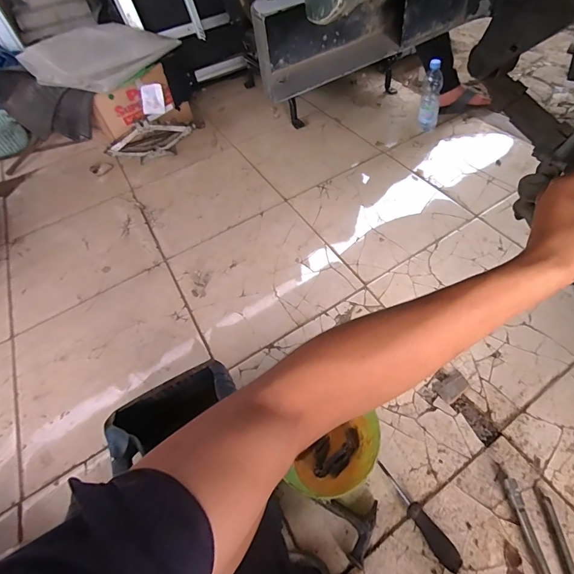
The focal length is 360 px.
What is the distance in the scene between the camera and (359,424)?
70.6 centimetres

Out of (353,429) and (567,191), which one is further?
(353,429)

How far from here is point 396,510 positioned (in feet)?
2.08

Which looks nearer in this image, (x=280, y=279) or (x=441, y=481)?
(x=441, y=481)

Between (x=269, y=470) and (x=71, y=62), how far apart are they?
1.41m

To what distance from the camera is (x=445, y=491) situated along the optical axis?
0.64 meters

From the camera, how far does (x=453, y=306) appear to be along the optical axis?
28.9 cm

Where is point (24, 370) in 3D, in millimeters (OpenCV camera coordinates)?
(-577, 173, 871)

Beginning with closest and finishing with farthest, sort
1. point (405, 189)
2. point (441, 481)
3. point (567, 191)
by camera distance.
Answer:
point (567, 191) → point (441, 481) → point (405, 189)

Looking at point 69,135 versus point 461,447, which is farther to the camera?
point 69,135

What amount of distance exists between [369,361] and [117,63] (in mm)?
1205

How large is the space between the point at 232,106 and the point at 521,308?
4.765 feet

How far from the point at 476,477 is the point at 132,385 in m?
0.69

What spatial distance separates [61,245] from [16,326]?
27.0 cm

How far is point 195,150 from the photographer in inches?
51.82

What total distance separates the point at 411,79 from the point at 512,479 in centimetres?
145.7

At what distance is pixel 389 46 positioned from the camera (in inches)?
19.43

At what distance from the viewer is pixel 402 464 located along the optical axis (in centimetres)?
66.9

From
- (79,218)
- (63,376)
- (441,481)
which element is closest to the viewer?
(441,481)

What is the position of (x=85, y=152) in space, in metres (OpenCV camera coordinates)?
(-0.726, -0.502, 1.299)

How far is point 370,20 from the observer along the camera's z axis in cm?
51.4

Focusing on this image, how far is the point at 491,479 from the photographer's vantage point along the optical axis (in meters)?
0.63

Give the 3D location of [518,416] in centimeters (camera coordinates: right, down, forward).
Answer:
(44.0, 23.6, 67.8)
